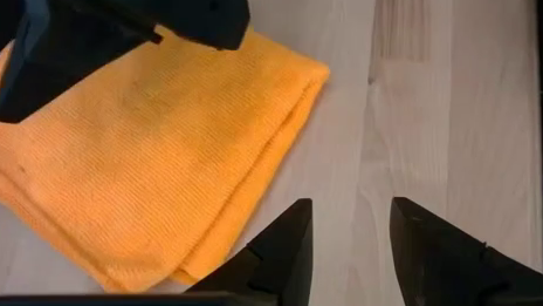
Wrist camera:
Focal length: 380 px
What's the fingertip-to-target distance if the target is the orange cloth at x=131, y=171? Answer in a sentence. The orange cloth is located 6.1in from the end effector's fingertips.
